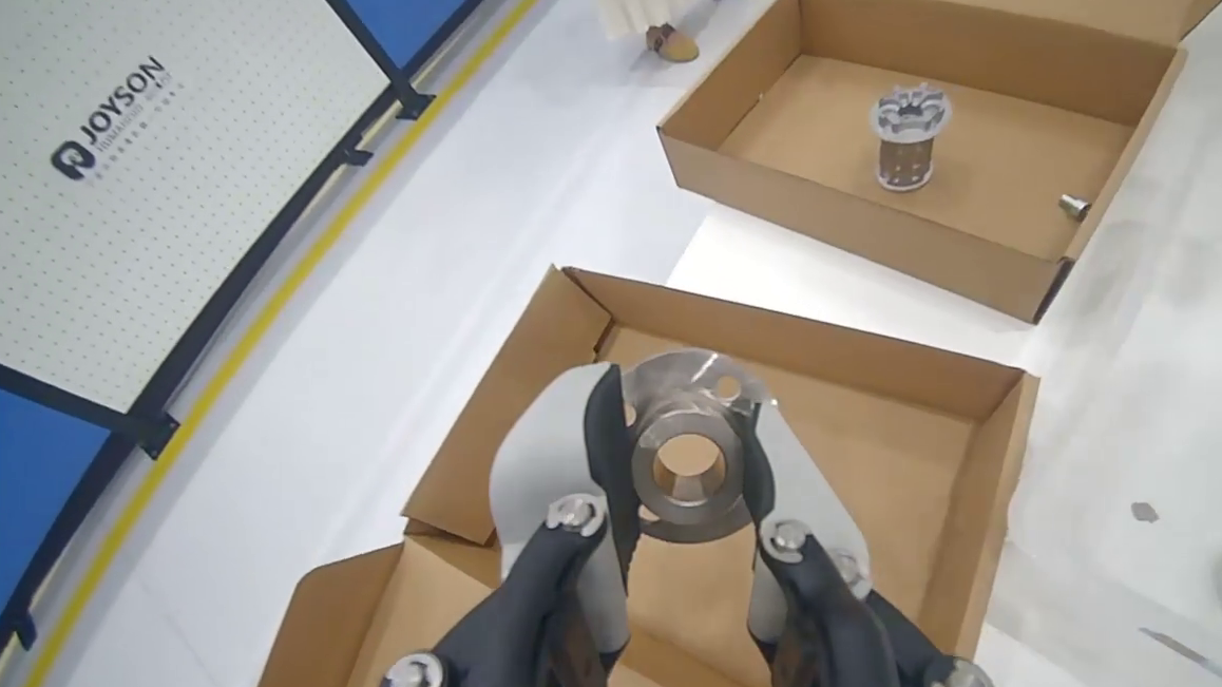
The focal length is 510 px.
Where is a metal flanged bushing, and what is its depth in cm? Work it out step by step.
Location: (678, 394)
Edges: (691, 349), (710, 540)
Span in pixels = sqrt((710 - 691)^2 + (540 - 349)^2) = 192 px
True span: about 5.3 cm
Depth = focal length * true span / span in pixels = 510 * 5.3 / 192 = 14.1 cm
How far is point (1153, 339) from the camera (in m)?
0.298
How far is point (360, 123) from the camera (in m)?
1.519
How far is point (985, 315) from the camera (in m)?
0.334
